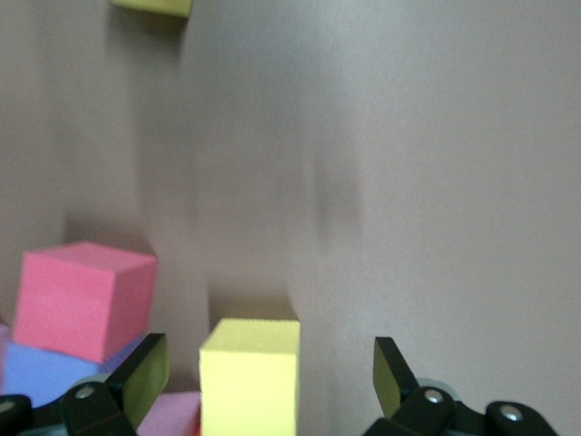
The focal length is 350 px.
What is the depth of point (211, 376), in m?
0.201
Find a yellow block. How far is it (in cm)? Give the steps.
Location: (249, 356)
Opposite edges: (201, 377), (298, 377)
Apparent span = 298 − 201 = 97 px
Real span ≈ 5.6 cm
Distance from the camera = focal length × real span / apparent span = 350 × 5.6 / 97 = 20.2 cm
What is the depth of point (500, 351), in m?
0.263
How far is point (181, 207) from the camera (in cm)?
27.0
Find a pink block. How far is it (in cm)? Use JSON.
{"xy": [85, 295], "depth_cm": 20.2}
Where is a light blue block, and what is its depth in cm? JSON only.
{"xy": [41, 374], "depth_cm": 20.2}
